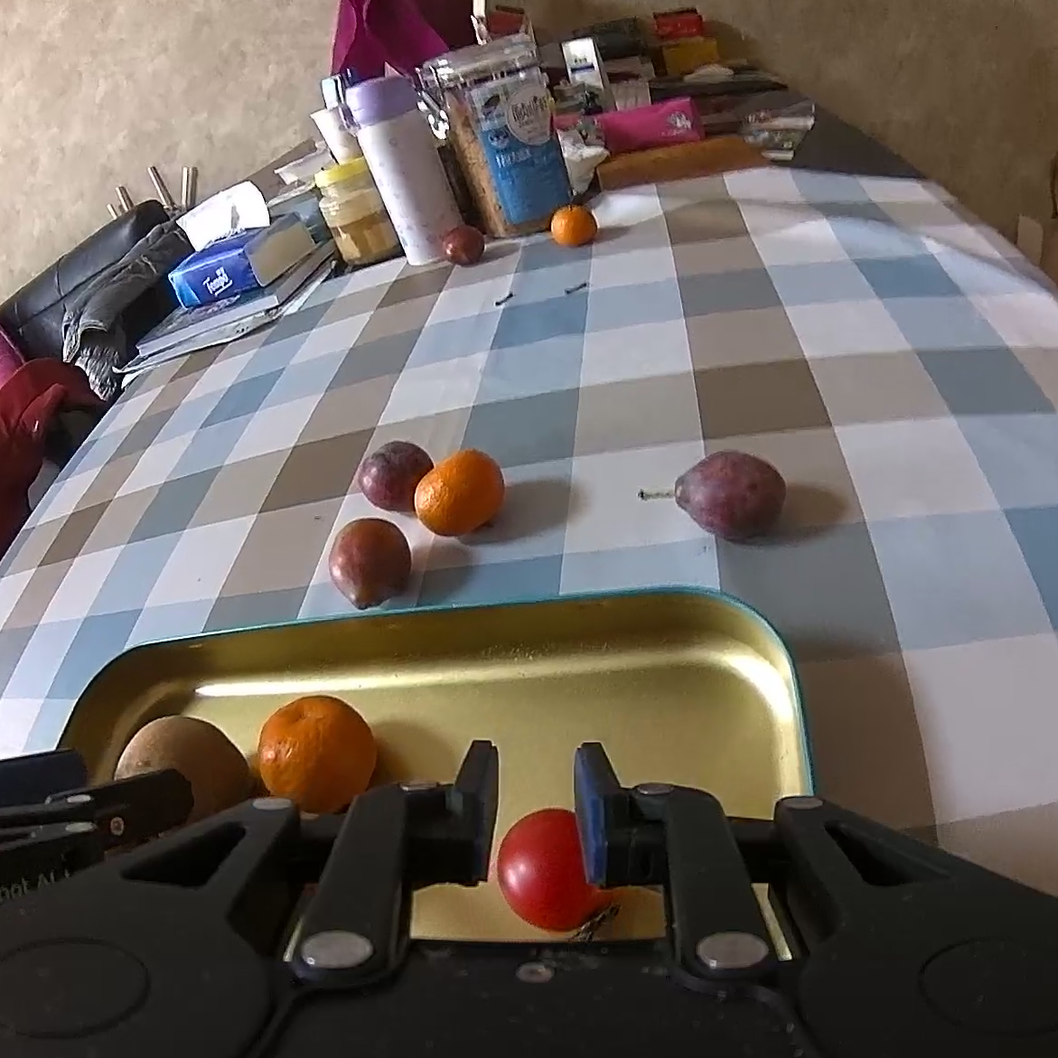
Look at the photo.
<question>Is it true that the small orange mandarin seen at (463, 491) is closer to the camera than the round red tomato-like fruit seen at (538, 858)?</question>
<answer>no</answer>
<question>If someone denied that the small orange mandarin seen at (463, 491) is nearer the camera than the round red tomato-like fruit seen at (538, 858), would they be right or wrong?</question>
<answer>right</answer>
